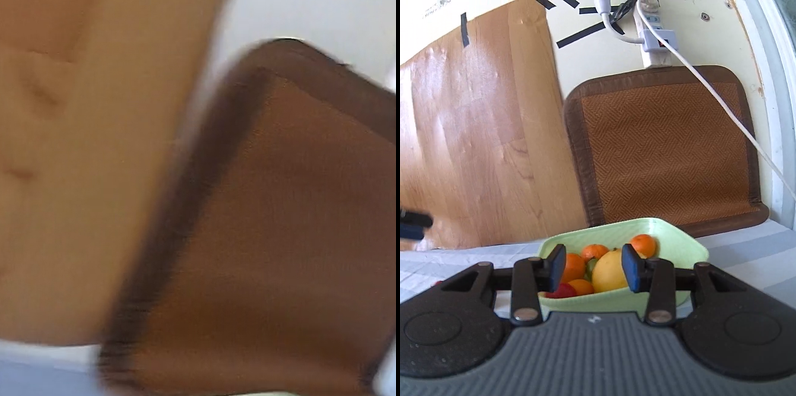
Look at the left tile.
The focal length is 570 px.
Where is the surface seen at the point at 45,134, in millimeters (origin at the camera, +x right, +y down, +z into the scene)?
(-101, -45, 375)

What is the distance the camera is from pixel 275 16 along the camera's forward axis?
1.390 feet

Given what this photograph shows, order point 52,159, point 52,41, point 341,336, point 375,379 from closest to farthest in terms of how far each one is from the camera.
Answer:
1. point 52,41
2. point 52,159
3. point 341,336
4. point 375,379

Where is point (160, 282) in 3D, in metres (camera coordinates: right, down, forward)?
(-0.030, 0.067, 0.448)

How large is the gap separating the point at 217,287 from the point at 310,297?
11.2 centimetres

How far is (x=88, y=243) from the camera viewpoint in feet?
1.381

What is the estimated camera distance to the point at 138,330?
45.9cm

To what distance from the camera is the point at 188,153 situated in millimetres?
412

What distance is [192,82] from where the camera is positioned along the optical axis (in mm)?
409

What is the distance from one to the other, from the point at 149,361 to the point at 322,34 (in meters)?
0.312

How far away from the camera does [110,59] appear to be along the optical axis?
0.375 meters

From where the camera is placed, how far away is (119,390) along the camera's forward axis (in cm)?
42.8

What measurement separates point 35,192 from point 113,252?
8.2 centimetres

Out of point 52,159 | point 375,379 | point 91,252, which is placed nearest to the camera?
point 52,159

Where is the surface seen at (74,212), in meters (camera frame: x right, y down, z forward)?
(-0.089, 0.010, 0.406)

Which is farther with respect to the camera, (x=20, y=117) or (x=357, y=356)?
(x=357, y=356)

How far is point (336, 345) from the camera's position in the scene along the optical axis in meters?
0.591

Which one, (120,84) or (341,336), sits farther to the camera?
(341,336)

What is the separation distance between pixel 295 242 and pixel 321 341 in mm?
143

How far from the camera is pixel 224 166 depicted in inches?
16.70

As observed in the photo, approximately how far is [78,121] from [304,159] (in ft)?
0.597

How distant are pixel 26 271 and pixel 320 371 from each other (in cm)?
34.9

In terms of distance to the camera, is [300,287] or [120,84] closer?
[120,84]
